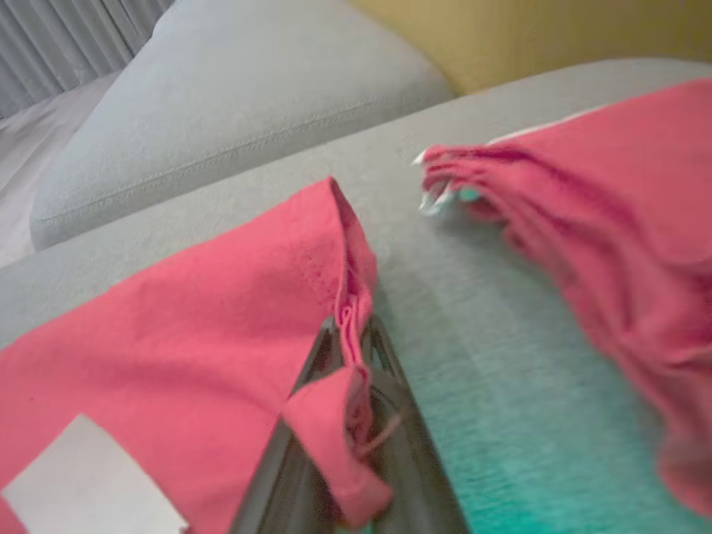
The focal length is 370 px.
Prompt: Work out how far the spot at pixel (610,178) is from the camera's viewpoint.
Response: Around 91 mm

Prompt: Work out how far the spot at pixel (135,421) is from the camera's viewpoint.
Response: Around 112 mm

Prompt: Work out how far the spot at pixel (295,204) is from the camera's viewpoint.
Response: Around 127 mm

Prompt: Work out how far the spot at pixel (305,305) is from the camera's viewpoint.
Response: Around 114 mm

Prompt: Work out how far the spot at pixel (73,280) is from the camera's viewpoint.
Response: Around 207 mm

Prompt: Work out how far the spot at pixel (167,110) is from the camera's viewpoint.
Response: Around 463 mm

